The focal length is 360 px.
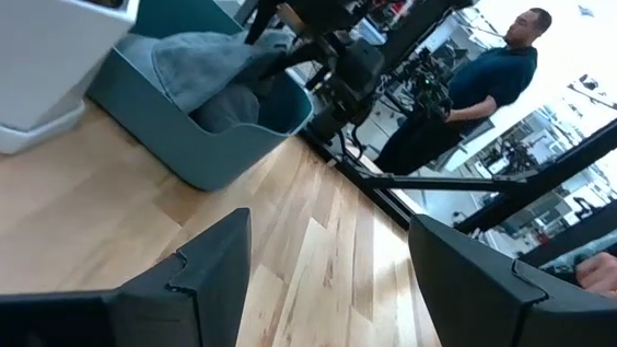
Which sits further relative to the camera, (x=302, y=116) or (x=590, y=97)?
(x=590, y=97)

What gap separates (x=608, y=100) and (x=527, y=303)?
501.7cm

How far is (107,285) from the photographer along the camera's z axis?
10.43 inches

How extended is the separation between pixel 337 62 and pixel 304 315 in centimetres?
28.0

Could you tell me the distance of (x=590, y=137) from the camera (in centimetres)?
60.1

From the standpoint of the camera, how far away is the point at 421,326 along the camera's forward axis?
0.540m

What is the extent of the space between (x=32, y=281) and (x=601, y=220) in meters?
2.946

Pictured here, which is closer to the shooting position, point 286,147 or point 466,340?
point 466,340

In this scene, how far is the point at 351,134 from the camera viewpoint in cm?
73.6

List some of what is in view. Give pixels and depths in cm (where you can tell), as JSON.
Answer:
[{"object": "teal bin", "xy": [223, 149], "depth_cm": 36.6}, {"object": "person", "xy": [475, 84]}]

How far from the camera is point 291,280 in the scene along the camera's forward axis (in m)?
0.406

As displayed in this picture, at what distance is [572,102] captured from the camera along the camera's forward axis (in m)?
3.917

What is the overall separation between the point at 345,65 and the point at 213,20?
0.202 metres

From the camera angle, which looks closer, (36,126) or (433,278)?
(433,278)

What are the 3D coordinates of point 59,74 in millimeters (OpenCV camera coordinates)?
(-177, -70, 250)

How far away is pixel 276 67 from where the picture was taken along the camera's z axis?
39.2 cm

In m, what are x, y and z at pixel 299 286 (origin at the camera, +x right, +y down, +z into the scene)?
(-0.011, 0.130, 0.409)

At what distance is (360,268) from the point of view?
1.739ft
